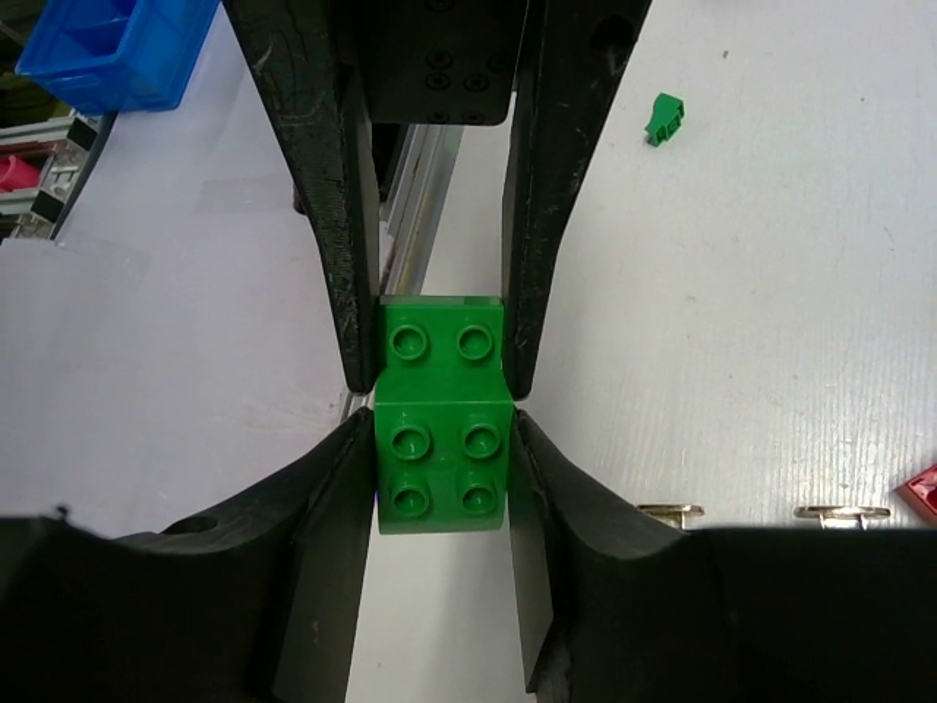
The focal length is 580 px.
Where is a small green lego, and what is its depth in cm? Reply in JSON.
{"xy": [668, 113], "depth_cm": 40.7}
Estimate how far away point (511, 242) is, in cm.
12.1
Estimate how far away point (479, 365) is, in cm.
14.2
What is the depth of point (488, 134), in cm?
48.9
